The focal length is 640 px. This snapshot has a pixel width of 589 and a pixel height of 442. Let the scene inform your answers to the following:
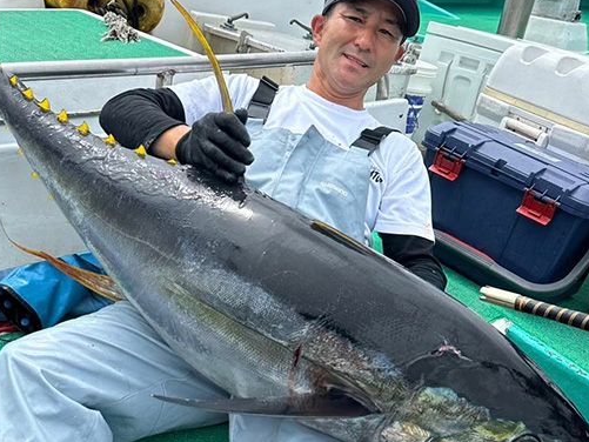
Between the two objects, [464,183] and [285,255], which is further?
[464,183]

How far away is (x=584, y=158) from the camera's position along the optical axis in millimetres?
4209

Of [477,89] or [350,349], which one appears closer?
[350,349]

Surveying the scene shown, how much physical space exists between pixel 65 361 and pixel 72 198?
56 centimetres

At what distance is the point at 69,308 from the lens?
2488mm

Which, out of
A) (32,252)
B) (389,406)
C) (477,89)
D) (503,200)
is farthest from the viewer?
(477,89)

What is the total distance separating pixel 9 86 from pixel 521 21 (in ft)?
17.6

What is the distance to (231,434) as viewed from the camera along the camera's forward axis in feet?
5.96

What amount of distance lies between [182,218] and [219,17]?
4949 mm

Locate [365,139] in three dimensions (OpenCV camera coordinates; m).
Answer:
(0.27, -0.32, 2.54)

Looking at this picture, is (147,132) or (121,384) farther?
(147,132)

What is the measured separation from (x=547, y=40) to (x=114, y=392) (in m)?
6.51

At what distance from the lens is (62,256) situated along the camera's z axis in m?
2.58

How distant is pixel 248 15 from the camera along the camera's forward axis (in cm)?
663

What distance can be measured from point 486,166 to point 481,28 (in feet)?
24.4

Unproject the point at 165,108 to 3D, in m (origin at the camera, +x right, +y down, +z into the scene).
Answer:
(-0.53, -0.45, 2.56)

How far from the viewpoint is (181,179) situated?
195cm

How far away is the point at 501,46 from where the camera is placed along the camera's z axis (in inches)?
214

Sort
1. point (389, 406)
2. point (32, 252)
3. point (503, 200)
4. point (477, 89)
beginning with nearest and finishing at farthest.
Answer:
1. point (389, 406)
2. point (32, 252)
3. point (503, 200)
4. point (477, 89)

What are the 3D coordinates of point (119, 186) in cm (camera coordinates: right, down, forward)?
(-55, -11, 197)

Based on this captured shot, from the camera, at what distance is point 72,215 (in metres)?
2.09

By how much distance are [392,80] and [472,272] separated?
1813 mm

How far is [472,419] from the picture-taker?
1.58 meters
